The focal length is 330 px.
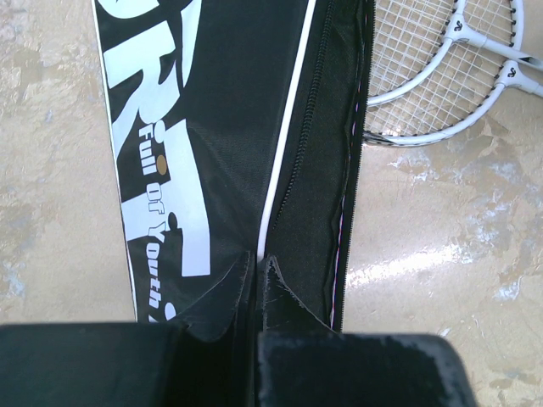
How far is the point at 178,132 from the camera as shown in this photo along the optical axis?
19.0 cm

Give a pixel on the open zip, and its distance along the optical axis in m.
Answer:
(292, 162), 0.146 m

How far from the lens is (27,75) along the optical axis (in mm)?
267

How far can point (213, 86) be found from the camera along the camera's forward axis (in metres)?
0.175

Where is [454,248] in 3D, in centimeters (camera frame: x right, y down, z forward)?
(14.7, 3.5, 27.2)

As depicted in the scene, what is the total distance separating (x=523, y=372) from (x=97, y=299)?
359mm

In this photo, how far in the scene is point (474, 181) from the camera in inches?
10.71

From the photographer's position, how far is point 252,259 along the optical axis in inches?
5.17

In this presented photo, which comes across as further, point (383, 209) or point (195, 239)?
point (383, 209)

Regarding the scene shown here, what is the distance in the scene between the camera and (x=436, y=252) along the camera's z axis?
272 millimetres

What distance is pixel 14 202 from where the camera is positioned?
0.876 feet

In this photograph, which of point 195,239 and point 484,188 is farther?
point 484,188

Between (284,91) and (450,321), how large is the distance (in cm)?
24.0

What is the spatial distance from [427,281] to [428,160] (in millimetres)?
100

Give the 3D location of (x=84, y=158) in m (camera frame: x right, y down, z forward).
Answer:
(-0.157, -0.039, 0.268)

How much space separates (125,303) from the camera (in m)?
0.269

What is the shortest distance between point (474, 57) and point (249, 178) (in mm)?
241

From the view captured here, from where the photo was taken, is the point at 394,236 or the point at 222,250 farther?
the point at 394,236
